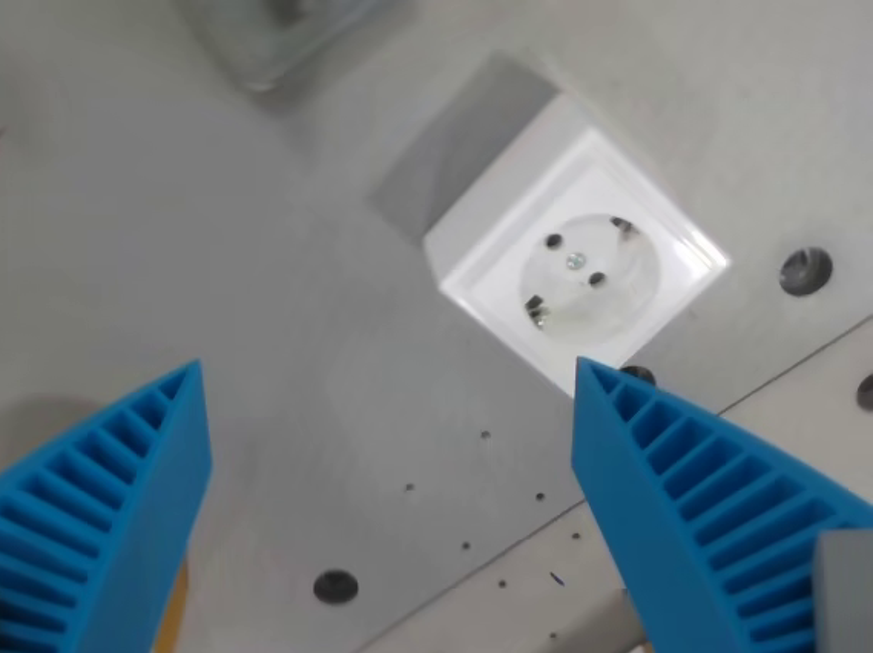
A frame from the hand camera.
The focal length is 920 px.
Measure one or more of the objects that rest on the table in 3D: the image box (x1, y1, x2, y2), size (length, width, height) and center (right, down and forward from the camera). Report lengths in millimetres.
- white power socket: [425, 95, 729, 395]; [61, 61, 51]; [39, -26, 292] mm

